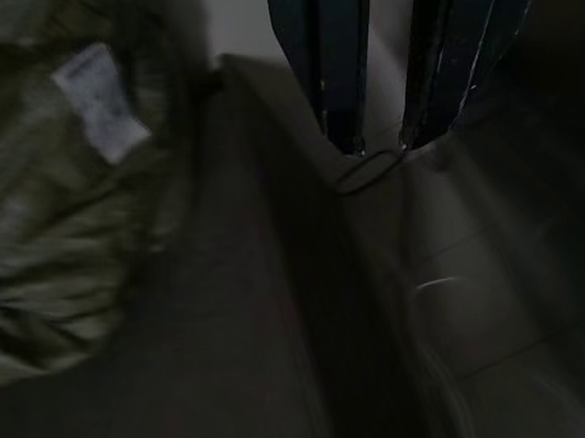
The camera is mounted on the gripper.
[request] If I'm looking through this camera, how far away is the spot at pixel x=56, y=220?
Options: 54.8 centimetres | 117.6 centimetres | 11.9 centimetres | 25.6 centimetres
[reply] 54.8 centimetres
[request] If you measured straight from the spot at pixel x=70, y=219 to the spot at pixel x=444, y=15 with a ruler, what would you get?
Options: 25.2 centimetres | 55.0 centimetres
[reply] 55.0 centimetres
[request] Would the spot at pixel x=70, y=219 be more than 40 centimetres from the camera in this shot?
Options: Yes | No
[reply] Yes
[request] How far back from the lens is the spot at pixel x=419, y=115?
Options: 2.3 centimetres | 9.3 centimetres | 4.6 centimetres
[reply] 9.3 centimetres
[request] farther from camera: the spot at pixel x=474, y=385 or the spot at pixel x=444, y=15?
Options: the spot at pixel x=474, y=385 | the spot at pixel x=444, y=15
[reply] the spot at pixel x=474, y=385
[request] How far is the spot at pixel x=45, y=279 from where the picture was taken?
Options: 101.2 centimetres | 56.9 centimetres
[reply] 56.9 centimetres
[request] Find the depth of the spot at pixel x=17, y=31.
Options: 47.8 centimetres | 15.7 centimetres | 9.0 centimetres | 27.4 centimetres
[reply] 47.8 centimetres
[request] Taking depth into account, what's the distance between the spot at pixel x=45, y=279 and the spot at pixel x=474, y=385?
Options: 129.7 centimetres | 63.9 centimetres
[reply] 63.9 centimetres
